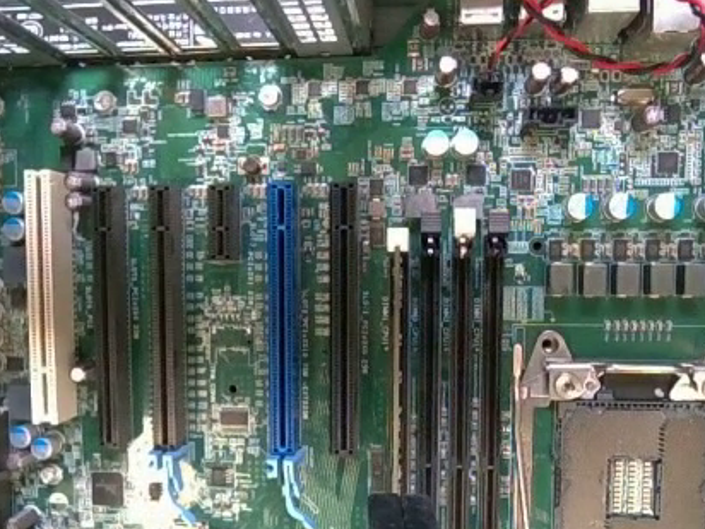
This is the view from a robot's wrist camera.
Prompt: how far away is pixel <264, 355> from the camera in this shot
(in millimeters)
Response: 230 millimeters

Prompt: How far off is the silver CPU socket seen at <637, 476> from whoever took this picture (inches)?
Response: 9 inches

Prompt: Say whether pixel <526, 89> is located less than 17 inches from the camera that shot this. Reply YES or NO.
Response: YES

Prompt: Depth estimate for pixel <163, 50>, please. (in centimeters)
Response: 23 centimeters

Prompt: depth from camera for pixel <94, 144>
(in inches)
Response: 9 inches

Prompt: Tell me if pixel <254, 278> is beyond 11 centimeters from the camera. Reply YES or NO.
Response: YES

